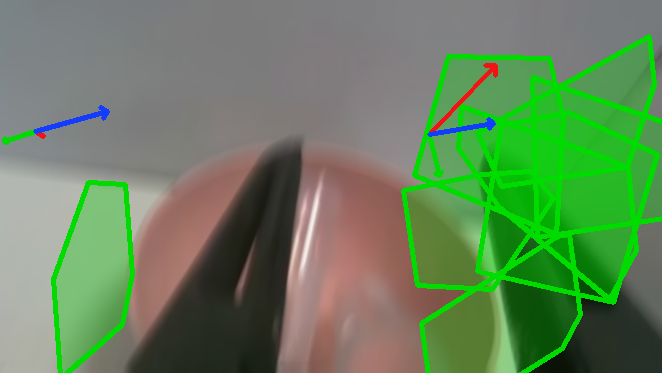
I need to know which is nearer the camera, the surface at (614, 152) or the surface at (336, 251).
the surface at (336, 251)
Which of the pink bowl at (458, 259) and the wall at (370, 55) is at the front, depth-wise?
the pink bowl
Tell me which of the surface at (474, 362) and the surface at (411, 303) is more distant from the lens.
the surface at (411, 303)
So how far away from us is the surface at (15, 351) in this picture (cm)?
19.9 centimeters
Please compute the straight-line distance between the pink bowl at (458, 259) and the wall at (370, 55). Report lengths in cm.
11.9 centimeters
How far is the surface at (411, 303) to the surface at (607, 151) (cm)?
19.5 centimeters
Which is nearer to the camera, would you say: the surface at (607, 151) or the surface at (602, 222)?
the surface at (607, 151)
